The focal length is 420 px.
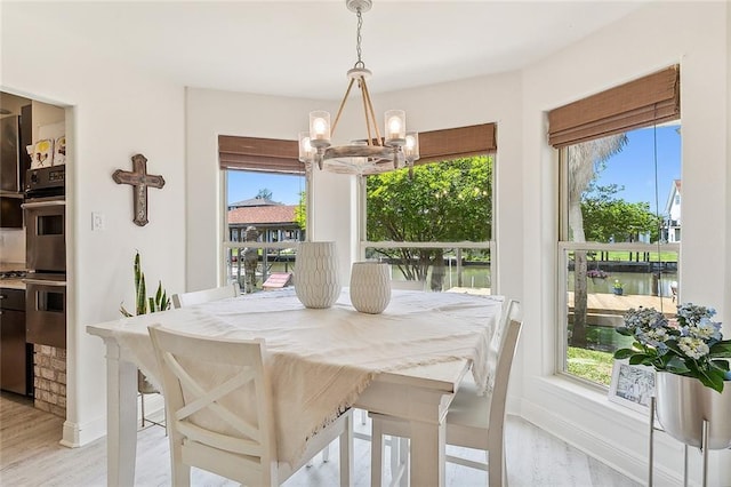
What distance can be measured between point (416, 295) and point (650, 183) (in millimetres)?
1436

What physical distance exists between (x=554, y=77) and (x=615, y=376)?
1854 millimetres

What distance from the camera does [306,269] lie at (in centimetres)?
186

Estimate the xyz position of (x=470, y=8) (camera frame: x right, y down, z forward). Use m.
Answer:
(0.53, -1.19, 2.12)

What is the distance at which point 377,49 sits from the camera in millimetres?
2570

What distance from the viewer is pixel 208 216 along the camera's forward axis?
10.9 feet

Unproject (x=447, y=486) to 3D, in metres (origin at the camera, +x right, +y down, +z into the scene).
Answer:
(0.40, 1.19, 2.05)

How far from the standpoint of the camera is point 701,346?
146cm

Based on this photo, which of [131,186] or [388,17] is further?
[131,186]

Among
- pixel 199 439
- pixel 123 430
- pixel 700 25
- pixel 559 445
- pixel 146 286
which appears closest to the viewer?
pixel 199 439

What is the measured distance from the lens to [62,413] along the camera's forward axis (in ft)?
9.43

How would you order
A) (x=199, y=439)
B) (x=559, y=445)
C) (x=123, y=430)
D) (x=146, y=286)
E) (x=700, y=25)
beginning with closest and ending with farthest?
(x=199, y=439) < (x=123, y=430) < (x=700, y=25) < (x=559, y=445) < (x=146, y=286)

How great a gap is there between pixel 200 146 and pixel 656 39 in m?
3.02

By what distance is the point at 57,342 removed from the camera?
2.73m

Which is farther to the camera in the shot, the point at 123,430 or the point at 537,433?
the point at 537,433

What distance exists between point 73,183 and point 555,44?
3.02m

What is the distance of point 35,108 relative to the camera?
3090 millimetres

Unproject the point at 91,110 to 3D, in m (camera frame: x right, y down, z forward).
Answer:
(-1.70, -0.83, 2.60)

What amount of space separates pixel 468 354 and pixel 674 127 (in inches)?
72.9

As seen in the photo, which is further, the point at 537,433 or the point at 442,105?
the point at 442,105

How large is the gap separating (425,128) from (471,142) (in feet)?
1.22

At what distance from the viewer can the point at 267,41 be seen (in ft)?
8.14

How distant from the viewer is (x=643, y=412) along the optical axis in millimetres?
2225
